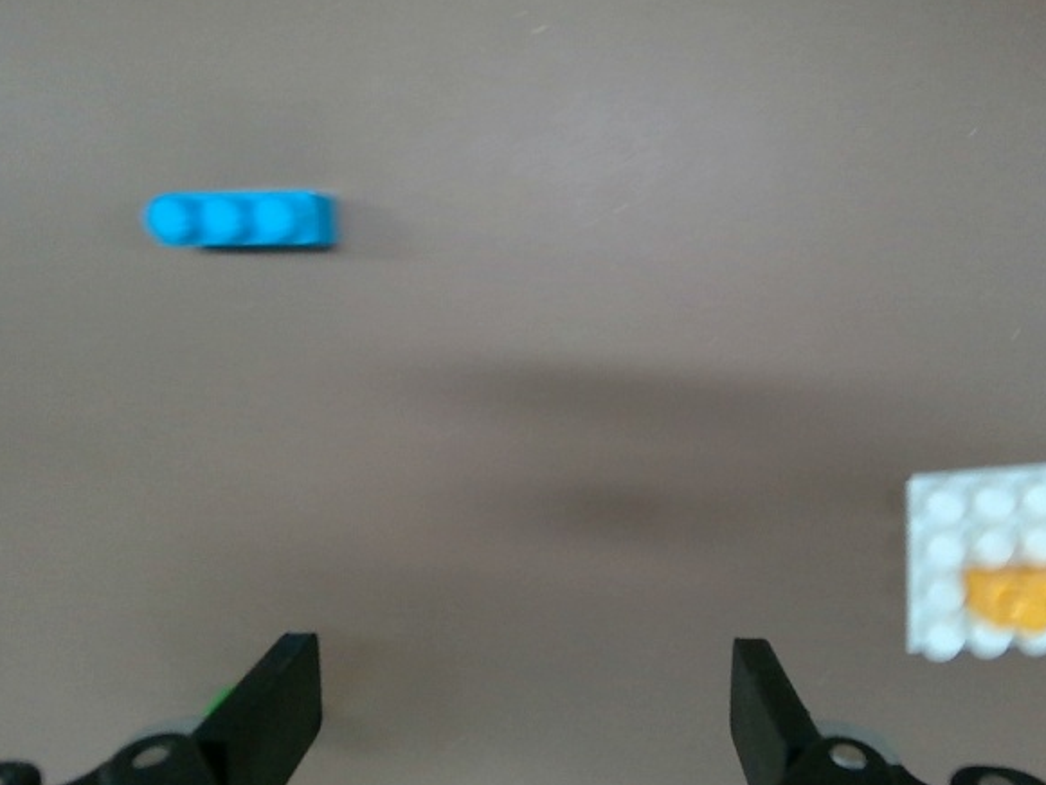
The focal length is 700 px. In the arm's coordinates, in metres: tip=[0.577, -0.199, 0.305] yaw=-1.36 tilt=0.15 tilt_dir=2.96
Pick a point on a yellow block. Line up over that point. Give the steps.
Yellow block: at (1018, 596)
Where the gripper would land: (583, 376)
Offset right in the image: about 0.278 m
Offset up in the image: about -0.136 m
Image right, in the arm's axes = (cos(yaw), sin(yaw)) = (cos(-1.36), sin(-1.36)) = (0.209, -0.978)
Image up, in the arm's axes = (-sin(yaw), cos(yaw)) = (0.978, 0.209)
Move = offset right * image right + offset up * image up = 0.278 * (0.209, -0.978) + (-0.136) * (0.978, 0.209) = (-0.075, -0.300) m
Target = tip + move = (0.577, -0.199) + (-0.075, -0.300) = (0.502, -0.499) m
Distance to move = sqrt((-0.075)^2 + (-0.300)^2) = 0.309 m
Already lined up (within 0.02 m)? 0.309 >= 0.02, so no
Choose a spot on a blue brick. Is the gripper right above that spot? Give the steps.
Blue brick: at (216, 218)
Where the gripper would land: (583, 376)
Offset right in the image: about -0.214 m
Offset up in the image: about 0.106 m
Image right, in the arm's axes = (cos(yaw), sin(yaw)) = (cos(-1.36), sin(-1.36)) = (0.209, -0.978)
Image up, in the arm's axes = (-sin(yaw), cos(yaw)) = (0.978, 0.209)
Move = offset right * image right + offset up * image up = -0.214 * (0.209, -0.978) + 0.106 * (0.978, 0.209) = (0.059, 0.231) m
Target = tip + move = (0.577, -0.199) + (0.059, 0.231) = (0.636, 0.032) m
Distance to move = sqrt(0.059^2 + 0.231^2) = 0.238 m
Lined up (within 0.02 m)? 0.238 >= 0.02, so no
